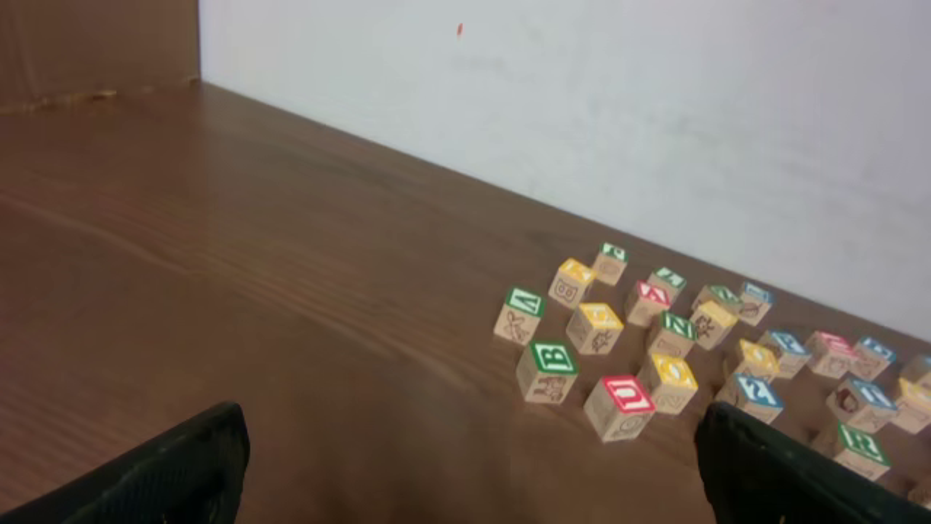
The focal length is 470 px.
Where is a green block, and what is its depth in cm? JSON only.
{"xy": [528, 303], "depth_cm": 37.0}
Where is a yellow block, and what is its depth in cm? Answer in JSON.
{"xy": [674, 370], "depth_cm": 34.8}
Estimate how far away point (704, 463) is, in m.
0.09
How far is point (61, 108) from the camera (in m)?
0.49
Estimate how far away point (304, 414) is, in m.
0.27
